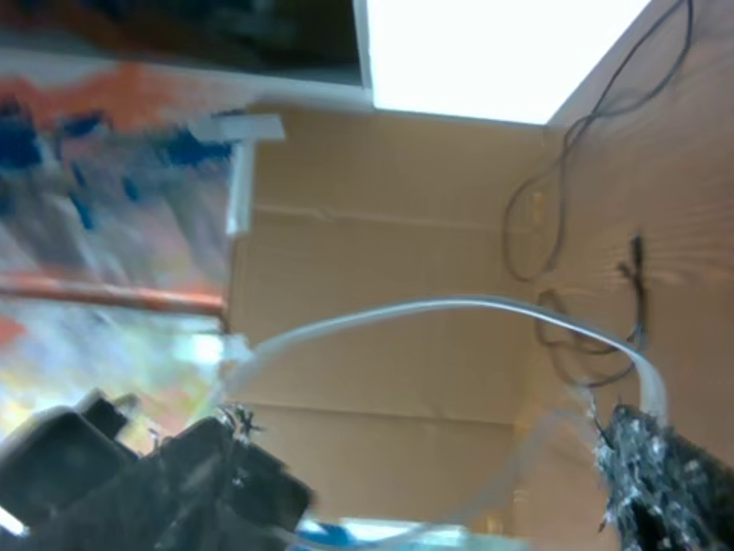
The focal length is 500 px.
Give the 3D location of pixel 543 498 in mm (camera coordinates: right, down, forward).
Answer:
(293, 369, 802)

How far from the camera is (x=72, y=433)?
0.225 metres

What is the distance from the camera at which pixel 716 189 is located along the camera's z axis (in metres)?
0.419

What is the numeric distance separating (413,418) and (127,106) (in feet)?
2.816

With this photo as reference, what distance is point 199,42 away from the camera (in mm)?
1037

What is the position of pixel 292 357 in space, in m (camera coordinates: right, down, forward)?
(-0.144, 0.161, 0.991)

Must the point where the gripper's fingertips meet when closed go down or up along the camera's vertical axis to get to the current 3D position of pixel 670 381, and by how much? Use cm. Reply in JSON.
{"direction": "down", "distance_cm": 7.0}

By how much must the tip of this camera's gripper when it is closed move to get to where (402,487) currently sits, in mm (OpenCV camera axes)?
(65, 381, 875)

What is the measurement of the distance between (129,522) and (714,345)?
0.474m

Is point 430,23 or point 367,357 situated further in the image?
point 367,357

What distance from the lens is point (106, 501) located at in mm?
65

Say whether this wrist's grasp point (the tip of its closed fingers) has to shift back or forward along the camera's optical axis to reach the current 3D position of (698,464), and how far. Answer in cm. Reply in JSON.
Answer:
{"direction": "back", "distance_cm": 2.9}

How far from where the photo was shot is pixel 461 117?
3.295 ft

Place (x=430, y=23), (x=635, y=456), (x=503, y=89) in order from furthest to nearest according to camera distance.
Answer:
(x=503, y=89), (x=430, y=23), (x=635, y=456)

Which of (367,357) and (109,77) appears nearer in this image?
(367,357)

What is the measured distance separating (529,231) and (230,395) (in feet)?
2.228

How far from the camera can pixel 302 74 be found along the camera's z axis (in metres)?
1.021

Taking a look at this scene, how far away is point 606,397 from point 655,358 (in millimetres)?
126

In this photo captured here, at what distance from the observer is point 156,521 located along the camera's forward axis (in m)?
0.072

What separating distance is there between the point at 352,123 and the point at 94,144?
0.528 m

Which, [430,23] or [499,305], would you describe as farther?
[499,305]

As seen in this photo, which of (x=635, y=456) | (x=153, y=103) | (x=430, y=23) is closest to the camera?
(x=635, y=456)

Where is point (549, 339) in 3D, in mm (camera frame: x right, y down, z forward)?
(317, 110, 839)

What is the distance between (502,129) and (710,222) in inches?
24.78

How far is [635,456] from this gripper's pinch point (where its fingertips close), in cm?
4.1

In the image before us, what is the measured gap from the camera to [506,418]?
0.967 meters

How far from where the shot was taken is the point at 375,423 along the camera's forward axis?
0.978m
